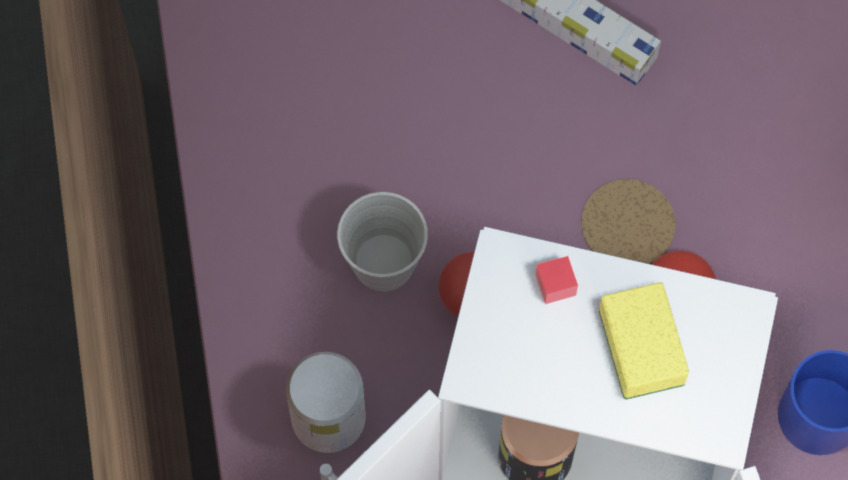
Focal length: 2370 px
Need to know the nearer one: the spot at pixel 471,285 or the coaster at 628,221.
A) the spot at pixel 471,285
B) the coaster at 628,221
A
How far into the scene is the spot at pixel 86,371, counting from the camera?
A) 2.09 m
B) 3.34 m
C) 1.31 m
A
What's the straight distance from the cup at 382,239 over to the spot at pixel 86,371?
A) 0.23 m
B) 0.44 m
B
